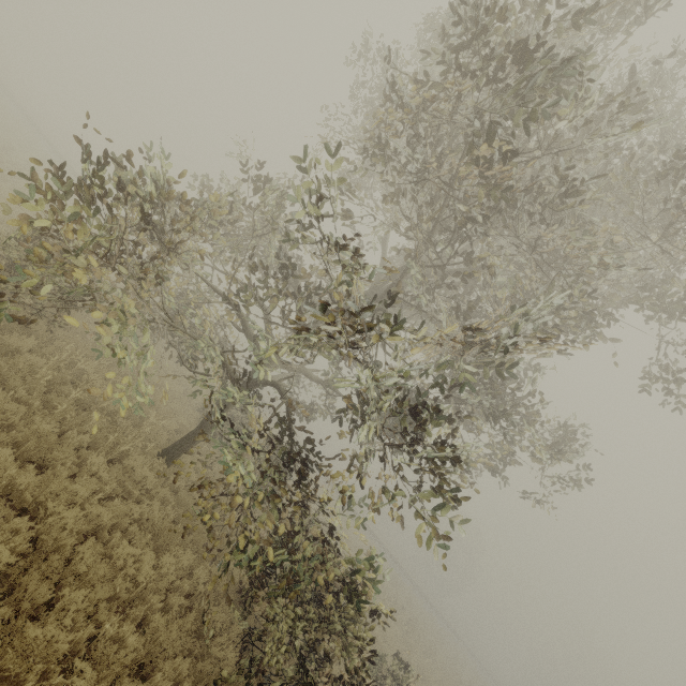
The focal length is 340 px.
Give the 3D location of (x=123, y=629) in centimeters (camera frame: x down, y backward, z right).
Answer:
(464, -555, -355)

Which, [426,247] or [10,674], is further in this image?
[426,247]

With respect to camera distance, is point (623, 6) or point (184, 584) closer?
point (623, 6)

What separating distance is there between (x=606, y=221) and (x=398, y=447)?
18.2 ft

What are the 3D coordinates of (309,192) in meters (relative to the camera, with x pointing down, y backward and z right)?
(-1.75, -4.00, -0.39)

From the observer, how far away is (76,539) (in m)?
6.28

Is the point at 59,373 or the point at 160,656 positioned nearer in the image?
the point at 160,656

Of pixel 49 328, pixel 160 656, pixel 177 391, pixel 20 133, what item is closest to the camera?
pixel 160 656

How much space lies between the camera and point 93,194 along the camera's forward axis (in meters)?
5.95

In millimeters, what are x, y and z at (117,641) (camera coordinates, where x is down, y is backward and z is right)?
(4766, -5477, -3603)

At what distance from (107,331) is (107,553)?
425 centimetres

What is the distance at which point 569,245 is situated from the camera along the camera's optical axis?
5742 mm

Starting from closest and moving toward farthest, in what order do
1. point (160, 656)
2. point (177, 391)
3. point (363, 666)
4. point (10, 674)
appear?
point (10, 674) < point (160, 656) < point (363, 666) < point (177, 391)

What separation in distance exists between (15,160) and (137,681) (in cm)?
2570

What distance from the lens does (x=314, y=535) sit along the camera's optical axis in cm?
675

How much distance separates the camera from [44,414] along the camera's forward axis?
743 centimetres

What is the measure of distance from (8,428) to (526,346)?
30.7ft

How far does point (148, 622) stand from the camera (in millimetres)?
6215

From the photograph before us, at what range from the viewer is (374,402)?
14.8 ft

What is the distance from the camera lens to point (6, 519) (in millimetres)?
5355
